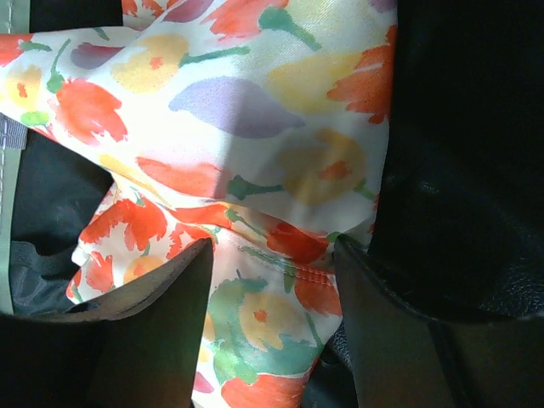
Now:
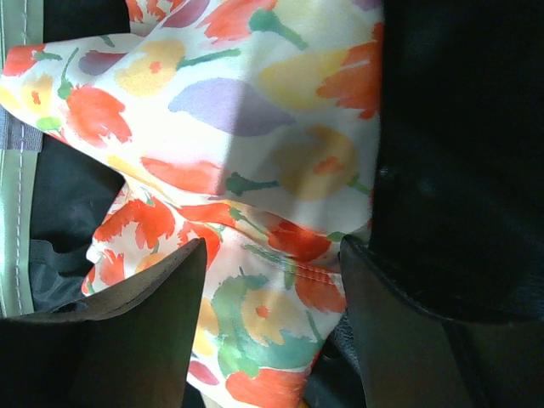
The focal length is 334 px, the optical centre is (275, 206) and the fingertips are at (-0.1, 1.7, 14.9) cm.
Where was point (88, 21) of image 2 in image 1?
[77, 12]
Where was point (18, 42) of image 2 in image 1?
[2, 31]
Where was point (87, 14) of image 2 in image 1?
[75, 4]
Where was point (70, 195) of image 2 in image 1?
[54, 194]
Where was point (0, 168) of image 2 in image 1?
out of view
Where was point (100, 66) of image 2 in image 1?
[95, 60]
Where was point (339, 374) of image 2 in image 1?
[337, 381]
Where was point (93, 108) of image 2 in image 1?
[85, 103]
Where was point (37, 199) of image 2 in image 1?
[20, 198]
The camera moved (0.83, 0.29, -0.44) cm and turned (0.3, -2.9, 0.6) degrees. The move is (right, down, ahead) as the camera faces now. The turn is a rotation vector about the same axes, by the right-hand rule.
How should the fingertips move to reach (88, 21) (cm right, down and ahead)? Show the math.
Same point in image 1: (77, 12)
Lens distortion: small
With the camera's turn undone = (77, 12) rotated by (-0.3, 2.9, -0.6) degrees = (98, 22)
Disparity in x = 98 - 88 = 10 px
Pixels from centre = 98 - 275 = -177 px
Depth = (focal length * move right - pixels from centre * move ahead) / disparity = (334 * 0.83 - (-177) * (-0.44)) / 10 = (277.22 - 77.88) / 10 = 199.34 / 10 = 19.9 cm
Right of the camera ~ -11.3 cm
Down from the camera ~ -11.2 cm
Offset = (right, down, depth) - fingertips = (-11.3, -11.2, 19.9) - (-0.1, 1.7, 14.9) = (-11.2, -12.9, 5.0) cm
Between the fingers? no
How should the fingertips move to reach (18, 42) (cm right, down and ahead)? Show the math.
Same point in image 1: (2, 31)
Lens distortion: small
With the camera's turn undone = (2, 31) rotated by (-0.3, 2.9, -0.6) degrees = (28, 43)
Disparity in x = 28 - 18 = 10 px
Pixels from centre = 28 - 275 = -247 px
Depth = (focal length * move right - pixels from centre * move ahead) / disparity = (334 * 0.83 - (-247) * (-0.44)) / 10 = (277.22 - 108.68) / 10 = 168.54 / 10 = 16.9 cm
Right of the camera ~ -13.2 cm
Down from the camera ~ -8.3 cm
Offset = (right, down, depth) - fingertips = (-13.2, -8.3, 16.9) - (-0.1, 1.7, 14.9) = (-13.1, -10.0, 2.0) cm
Between the fingers? no
